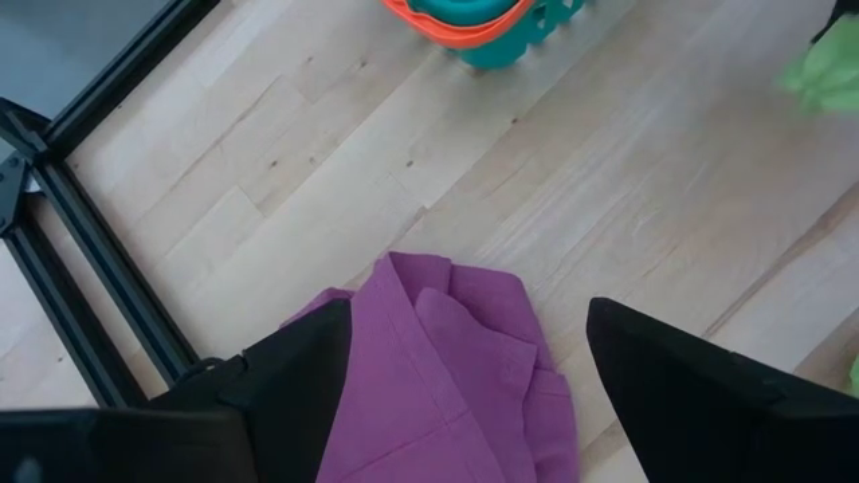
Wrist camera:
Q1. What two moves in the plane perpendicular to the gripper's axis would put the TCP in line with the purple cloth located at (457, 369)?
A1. Right 0.003 m; down 0.089 m.

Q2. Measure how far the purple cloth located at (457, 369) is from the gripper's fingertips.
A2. 0.136 m.

